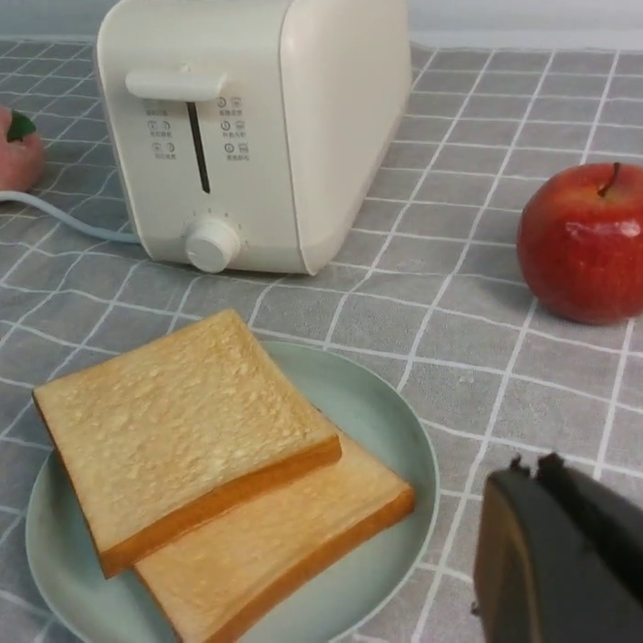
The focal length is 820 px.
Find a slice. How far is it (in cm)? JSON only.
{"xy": [232, 568], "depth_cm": 33.7}
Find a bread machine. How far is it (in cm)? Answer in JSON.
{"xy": [255, 76], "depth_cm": 41.0}
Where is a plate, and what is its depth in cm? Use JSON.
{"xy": [106, 608], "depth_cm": 35.2}
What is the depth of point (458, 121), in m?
0.623
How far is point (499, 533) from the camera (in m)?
0.097
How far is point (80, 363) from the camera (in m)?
0.487
